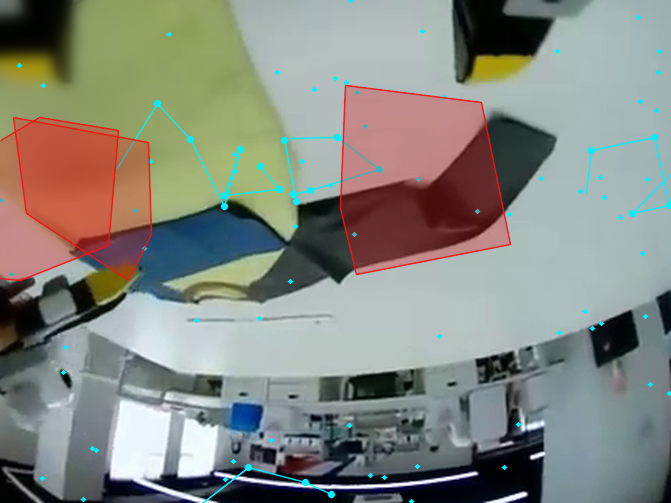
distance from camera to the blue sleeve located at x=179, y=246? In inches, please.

~14.3 in

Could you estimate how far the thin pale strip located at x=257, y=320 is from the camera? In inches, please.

~23.5 in

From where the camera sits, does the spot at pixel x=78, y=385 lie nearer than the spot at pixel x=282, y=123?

no

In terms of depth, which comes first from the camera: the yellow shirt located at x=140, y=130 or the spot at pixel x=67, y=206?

the yellow shirt located at x=140, y=130

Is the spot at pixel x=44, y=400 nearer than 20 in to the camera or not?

yes

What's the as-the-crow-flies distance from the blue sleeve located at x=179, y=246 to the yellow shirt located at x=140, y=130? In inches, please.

~6.9 in

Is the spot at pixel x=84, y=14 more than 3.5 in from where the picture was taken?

yes

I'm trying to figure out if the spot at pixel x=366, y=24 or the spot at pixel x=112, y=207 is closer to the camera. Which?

the spot at pixel x=366, y=24

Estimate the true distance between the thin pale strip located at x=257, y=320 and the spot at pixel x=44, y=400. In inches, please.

~16.5 in

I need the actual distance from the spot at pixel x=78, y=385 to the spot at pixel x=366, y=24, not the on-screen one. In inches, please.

~182.8 in

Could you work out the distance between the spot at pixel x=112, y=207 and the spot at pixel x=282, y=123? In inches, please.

~8.8 in

